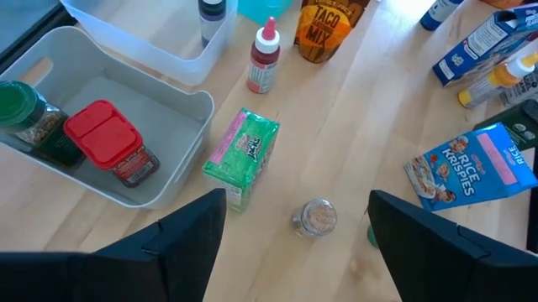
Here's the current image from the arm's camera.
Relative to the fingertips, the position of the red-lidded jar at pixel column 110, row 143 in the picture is higher.
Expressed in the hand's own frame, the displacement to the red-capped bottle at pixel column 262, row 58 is 0.9 inches to the left, 2.0 inches up and 9.7 inches forward.
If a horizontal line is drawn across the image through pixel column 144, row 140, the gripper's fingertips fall below it.
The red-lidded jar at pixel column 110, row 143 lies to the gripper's left.
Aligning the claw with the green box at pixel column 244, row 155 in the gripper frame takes 1.3 inches to the left and 0.9 inches down.
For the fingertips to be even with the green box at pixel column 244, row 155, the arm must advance 4.5 inches.
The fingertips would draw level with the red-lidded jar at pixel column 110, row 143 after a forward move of 5.6 inches.
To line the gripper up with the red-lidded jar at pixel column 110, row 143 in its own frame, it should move 6.3 inches to the left and 0.8 inches down.
